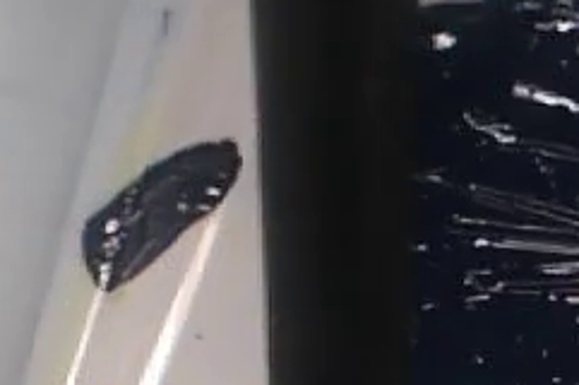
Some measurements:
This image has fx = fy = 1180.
The overall length of the black paint blob seen at x=186, y=186 works out to 0.025 meters.
